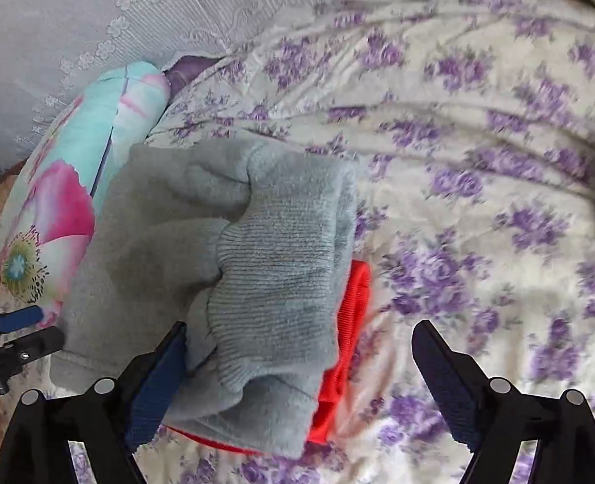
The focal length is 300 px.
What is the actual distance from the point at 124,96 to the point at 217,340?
437 mm

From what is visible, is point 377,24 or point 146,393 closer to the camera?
point 146,393

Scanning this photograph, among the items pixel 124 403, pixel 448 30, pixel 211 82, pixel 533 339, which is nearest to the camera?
pixel 124 403

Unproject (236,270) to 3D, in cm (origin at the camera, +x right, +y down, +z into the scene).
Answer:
(-2.4, 1.1, 11.3)

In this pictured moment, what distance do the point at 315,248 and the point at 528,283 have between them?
16.2 centimetres

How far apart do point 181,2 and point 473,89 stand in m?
0.39

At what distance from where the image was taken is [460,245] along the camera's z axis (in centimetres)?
19.4

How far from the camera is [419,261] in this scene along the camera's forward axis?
0.20 metres

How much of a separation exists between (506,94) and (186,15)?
41.9cm

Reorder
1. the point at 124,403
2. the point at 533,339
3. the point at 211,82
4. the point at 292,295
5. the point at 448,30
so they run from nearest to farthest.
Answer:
the point at 124,403, the point at 292,295, the point at 533,339, the point at 448,30, the point at 211,82

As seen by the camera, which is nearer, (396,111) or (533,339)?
(533,339)

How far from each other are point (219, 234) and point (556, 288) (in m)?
0.22

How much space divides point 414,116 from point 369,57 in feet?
0.23

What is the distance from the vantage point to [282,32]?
28.6 centimetres

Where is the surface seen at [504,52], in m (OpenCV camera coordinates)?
(0.176, -0.164, 0.171)

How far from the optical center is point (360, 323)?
192 millimetres

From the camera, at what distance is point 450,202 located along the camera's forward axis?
20.7 cm

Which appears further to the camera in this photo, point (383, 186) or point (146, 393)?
point (383, 186)

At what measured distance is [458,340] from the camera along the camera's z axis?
165 millimetres

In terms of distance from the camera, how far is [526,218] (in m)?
0.18

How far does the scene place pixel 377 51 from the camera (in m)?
0.23

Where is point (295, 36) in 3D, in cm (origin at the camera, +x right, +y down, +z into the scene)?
(-0.3, -22.8, 27.6)

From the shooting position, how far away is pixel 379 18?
0.22 m
